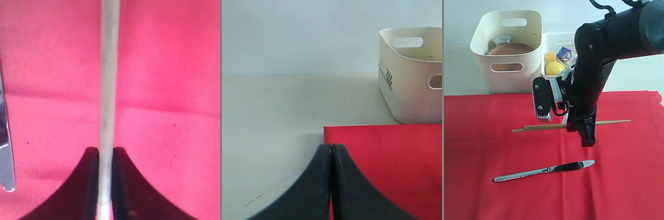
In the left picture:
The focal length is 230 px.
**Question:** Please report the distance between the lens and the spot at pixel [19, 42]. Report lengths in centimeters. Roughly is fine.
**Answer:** That's 13 centimeters.

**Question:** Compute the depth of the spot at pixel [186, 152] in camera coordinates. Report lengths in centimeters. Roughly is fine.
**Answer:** 17 centimeters, roughly.

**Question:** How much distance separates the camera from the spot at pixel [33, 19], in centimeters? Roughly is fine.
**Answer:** Close to 13 centimeters.

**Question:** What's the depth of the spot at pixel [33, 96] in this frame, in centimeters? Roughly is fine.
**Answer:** That's 14 centimeters.

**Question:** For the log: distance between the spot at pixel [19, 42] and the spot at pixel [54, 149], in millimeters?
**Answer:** It comes to 73 millimeters.

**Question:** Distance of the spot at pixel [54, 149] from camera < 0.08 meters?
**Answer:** no

